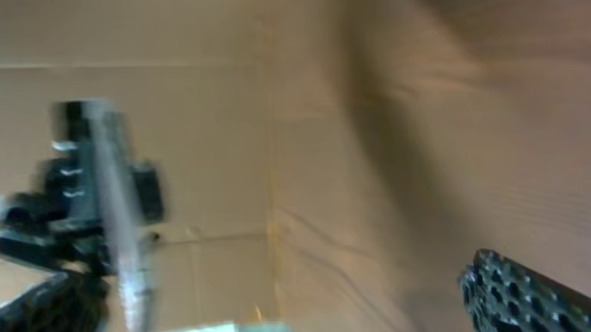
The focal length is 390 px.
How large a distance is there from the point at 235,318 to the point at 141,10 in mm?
700

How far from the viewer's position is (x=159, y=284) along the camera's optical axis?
82.2 centimetres

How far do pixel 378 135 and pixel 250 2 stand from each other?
545 millimetres

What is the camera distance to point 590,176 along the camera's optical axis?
0.779ft

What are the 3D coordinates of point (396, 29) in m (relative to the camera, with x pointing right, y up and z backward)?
(0.101, 0.138, -0.397)

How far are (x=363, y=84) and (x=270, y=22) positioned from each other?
0.406 meters

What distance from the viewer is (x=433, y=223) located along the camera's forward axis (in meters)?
0.370

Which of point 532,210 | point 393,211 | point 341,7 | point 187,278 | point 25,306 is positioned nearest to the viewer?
point 25,306

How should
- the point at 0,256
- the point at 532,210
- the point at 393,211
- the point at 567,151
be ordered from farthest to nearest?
the point at 393,211 > the point at 0,256 > the point at 532,210 > the point at 567,151

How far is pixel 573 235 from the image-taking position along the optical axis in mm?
250

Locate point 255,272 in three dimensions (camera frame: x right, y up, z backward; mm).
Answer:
(-93, -242, -882)

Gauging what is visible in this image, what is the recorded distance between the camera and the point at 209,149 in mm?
830

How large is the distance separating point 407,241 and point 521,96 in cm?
18.9

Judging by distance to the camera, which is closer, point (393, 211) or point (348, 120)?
point (393, 211)

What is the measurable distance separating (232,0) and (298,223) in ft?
1.637

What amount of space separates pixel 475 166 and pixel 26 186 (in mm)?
779

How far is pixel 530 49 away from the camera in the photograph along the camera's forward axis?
0.264 metres

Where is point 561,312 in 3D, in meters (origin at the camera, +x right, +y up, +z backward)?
(0.044, -0.024, -0.069)

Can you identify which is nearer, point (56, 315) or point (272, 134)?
point (56, 315)

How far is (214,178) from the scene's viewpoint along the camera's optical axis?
0.837 m

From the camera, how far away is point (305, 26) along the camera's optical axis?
2.029ft

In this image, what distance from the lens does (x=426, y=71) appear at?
360 mm

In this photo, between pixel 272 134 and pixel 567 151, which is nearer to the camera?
pixel 567 151
